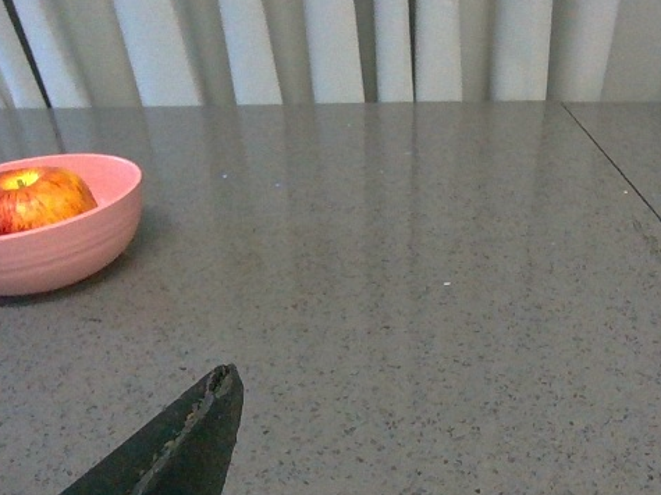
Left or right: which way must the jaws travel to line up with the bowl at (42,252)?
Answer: left
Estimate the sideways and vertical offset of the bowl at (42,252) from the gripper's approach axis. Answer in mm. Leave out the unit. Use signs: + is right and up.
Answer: (-206, -81)
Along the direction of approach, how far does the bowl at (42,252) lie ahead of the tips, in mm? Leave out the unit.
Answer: 183
